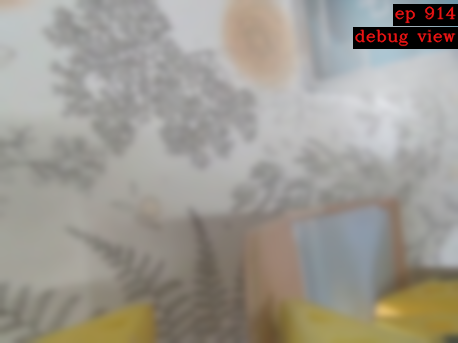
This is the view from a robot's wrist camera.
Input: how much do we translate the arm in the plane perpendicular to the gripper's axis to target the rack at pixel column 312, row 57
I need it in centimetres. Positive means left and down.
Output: (-4.7, -5.2)
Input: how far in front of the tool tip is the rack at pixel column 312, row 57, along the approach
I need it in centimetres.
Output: 11.4
